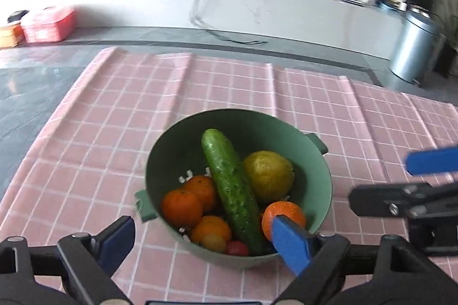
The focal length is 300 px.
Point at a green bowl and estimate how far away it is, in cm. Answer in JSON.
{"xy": [319, 186], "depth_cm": 31.5}
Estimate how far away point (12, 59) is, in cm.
146.0
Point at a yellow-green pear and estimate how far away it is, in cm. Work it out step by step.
Location: (267, 174)
Edges: (250, 182), (293, 167)
Size in the image = √((293 - 250)² + (182 - 167)²) = 46 px
True size ≈ 5.4 cm
Depth = focal length × true size / size in the image = 300 × 5.4 / 46 = 35.2 cm
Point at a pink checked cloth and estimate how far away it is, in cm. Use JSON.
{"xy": [106, 138], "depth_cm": 44.2}
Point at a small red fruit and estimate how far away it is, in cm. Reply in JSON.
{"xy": [237, 248], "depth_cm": 29.2}
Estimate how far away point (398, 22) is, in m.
1.445
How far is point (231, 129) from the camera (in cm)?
38.2
